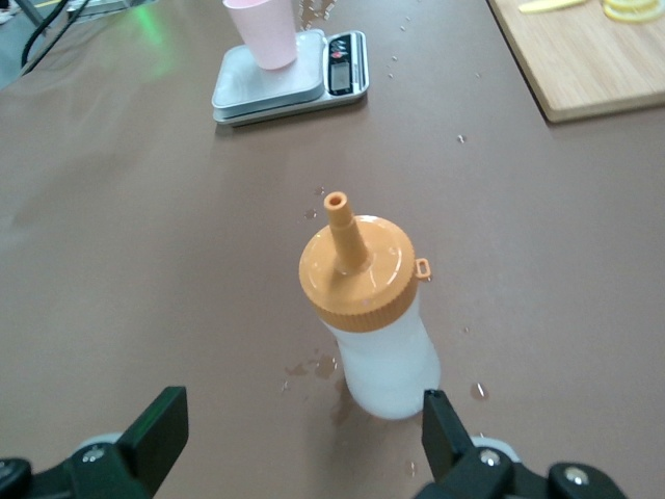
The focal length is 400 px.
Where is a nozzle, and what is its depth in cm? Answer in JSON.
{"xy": [349, 244], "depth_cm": 16.2}
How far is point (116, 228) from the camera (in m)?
0.47
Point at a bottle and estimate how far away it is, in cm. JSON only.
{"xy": [361, 270], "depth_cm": 16.9}
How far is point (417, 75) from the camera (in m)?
0.51
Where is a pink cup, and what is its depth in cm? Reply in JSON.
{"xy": [264, 21], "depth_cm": 45.6}
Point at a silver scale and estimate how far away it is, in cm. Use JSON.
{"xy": [328, 75], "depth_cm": 50.8}
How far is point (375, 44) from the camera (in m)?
0.57
